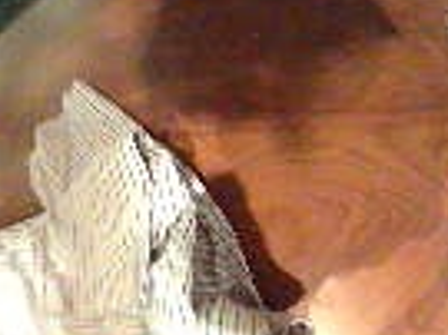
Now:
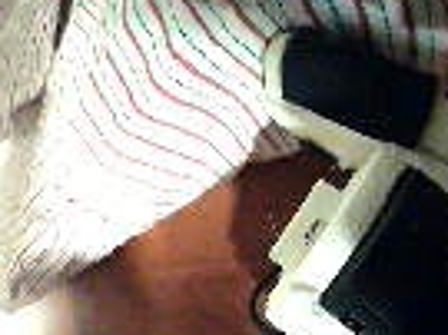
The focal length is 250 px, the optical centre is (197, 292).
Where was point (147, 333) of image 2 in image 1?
out of view
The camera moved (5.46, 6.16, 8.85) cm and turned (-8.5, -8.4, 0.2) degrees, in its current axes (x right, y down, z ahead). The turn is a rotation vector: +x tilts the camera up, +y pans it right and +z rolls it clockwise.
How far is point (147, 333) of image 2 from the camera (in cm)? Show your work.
Same point in image 1: out of view, so can't triangulate
Depth by eye ≈ 16.9 cm
